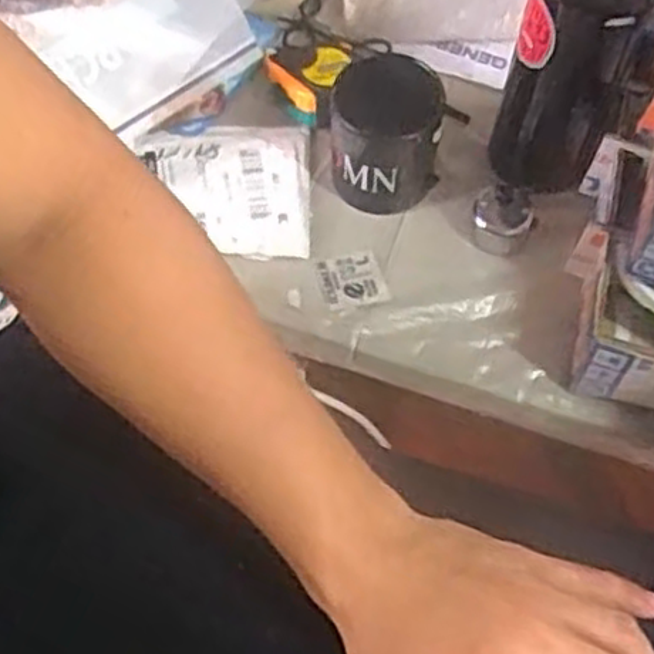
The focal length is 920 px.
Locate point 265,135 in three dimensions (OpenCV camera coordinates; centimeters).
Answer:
(-5.1, -16.0, 76.0)

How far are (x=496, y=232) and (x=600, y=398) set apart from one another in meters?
0.15

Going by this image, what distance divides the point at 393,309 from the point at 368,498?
27.6cm

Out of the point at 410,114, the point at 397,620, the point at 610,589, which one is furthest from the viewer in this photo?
the point at 410,114

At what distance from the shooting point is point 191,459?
0.44m

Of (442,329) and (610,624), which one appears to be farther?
(442,329)

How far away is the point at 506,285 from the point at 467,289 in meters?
0.03

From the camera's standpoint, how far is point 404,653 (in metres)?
0.41

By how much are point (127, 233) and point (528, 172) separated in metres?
0.49

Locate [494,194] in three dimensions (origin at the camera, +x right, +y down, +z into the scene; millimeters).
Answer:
(133, -106, 721)

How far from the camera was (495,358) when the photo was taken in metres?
0.68

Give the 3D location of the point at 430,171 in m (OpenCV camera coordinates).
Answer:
(0.082, -0.123, 0.718)

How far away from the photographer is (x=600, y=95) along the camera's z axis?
69.3cm

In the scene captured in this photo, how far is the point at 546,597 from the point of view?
1.401 ft

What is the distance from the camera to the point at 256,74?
0.77 m

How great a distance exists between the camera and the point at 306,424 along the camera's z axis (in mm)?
434

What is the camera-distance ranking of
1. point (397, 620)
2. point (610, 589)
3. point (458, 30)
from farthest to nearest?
1. point (458, 30)
2. point (610, 589)
3. point (397, 620)

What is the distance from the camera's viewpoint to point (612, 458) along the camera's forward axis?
0.68m

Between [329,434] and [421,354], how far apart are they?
252mm

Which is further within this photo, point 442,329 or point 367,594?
point 442,329

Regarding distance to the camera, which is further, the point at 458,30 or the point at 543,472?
the point at 458,30

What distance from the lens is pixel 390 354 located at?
688 mm

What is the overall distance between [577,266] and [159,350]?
0.39 meters
